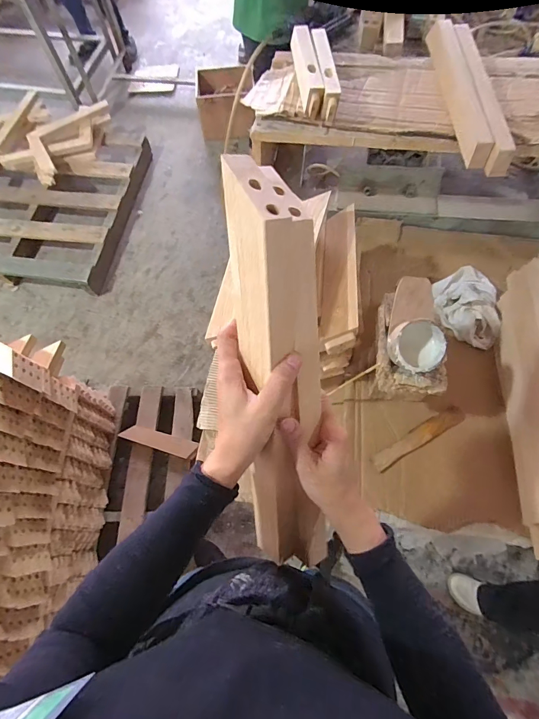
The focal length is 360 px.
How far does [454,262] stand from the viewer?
35.66 inches

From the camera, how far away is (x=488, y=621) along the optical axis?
1.152 m

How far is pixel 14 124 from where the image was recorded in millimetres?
1714

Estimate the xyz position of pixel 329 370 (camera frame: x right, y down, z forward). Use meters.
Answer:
(0.120, 0.022, 0.726)

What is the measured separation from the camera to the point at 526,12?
107.6cm

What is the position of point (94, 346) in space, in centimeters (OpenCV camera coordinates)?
(-75.6, -5.8, 157.6)

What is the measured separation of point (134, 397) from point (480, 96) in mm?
1374

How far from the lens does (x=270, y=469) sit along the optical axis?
0.387 m

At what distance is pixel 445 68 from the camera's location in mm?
741

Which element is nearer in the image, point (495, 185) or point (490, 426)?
point (490, 426)

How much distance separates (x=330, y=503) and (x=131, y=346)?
138.0cm

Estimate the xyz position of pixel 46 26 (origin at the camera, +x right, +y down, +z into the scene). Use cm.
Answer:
(-110.1, -164.5, 180.1)

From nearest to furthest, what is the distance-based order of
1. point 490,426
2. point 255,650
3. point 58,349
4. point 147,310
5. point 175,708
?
point 175,708 → point 255,650 → point 490,426 → point 58,349 → point 147,310

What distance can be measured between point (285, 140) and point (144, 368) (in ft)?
3.557

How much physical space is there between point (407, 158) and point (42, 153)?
1676 millimetres

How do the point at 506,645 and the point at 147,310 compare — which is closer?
the point at 506,645

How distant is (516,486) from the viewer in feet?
2.180

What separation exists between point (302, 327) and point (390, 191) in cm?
73.6

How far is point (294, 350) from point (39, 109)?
87.65 inches

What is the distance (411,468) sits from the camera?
703mm

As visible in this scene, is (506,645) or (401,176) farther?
(506,645)

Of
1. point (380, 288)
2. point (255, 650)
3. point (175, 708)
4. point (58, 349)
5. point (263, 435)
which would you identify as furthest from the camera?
point (58, 349)

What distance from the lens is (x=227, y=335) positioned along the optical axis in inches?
14.08
